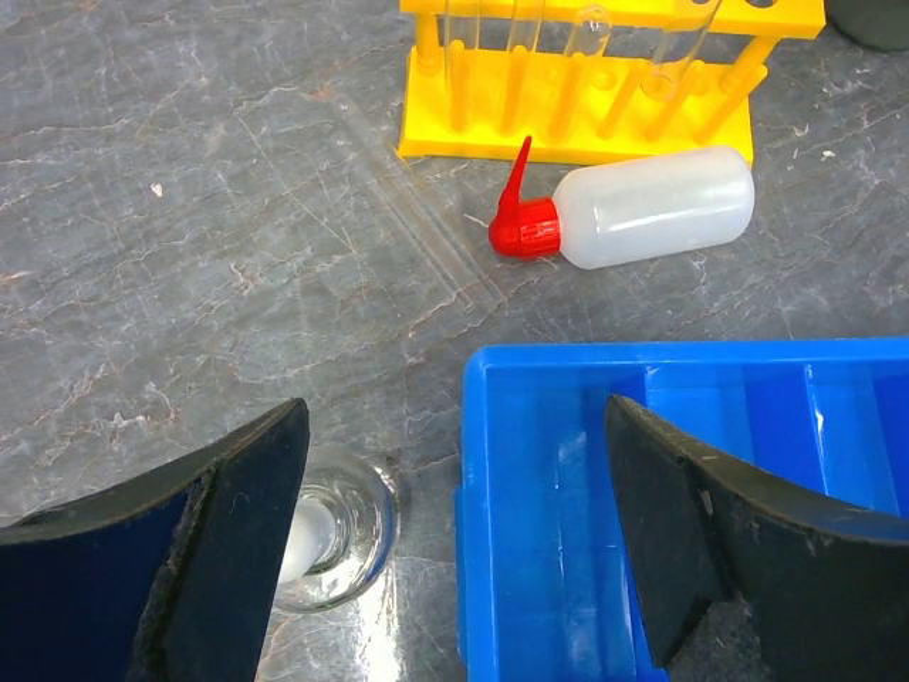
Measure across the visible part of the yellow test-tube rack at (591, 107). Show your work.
Actual size ≈ 21.4 cm
Edges: (408, 82), (759, 82)
Apparent size = 759 - 408 = 351 px
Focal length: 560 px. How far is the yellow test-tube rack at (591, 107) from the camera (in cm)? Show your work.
Distance = focal length * actual size / apparent size = 560 * 21.4 / 351 = 34.1 cm
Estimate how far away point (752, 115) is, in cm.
38.6
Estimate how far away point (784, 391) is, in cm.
29.5
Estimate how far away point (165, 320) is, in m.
0.34
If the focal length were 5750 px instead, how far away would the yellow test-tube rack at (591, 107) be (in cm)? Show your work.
Distance = focal length * actual size / apparent size = 5750 * 21.4 / 351 = 350.6 cm
